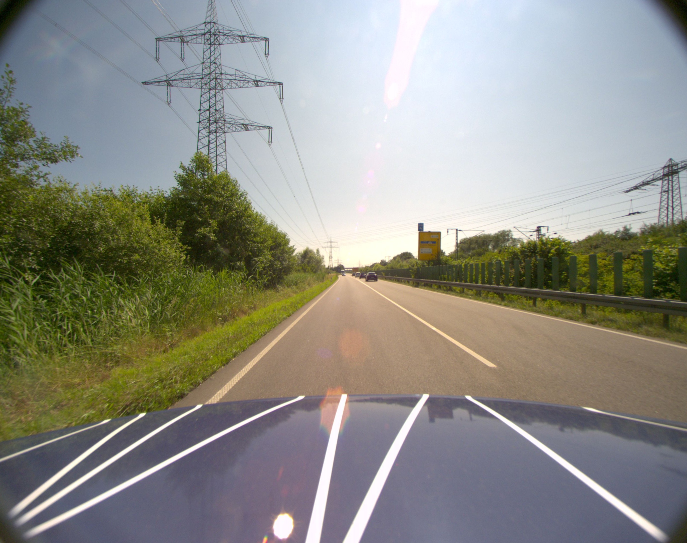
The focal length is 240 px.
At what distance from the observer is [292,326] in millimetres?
7648

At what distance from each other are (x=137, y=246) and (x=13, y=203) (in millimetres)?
2561

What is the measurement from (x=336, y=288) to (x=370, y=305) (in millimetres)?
13838

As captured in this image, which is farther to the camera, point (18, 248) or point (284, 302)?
point (284, 302)

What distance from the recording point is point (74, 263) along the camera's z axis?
645 centimetres

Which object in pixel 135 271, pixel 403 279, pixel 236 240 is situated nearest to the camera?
pixel 135 271

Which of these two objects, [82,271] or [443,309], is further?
[443,309]

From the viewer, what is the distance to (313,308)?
37.4 feet

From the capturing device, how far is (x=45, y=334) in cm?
441

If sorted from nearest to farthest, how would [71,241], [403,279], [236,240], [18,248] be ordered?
[18,248], [71,241], [236,240], [403,279]

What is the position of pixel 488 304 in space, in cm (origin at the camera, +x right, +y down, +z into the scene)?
(676, 141, 1137)

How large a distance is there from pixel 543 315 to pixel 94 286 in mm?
13227

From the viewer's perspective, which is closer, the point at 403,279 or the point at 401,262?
the point at 403,279

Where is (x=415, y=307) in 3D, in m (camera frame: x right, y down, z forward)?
(3.25, 1.50, 11.05)

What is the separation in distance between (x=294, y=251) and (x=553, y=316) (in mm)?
22656

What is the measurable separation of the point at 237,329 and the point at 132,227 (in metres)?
4.41

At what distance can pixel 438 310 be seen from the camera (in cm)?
986

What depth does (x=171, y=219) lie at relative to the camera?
1201cm

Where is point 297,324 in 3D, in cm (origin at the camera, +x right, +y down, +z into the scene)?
(-155, 165, 794)

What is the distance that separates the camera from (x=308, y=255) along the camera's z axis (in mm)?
54520

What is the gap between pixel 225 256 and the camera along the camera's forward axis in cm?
1273

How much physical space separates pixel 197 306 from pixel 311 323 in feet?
11.0

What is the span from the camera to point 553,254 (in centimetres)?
1258
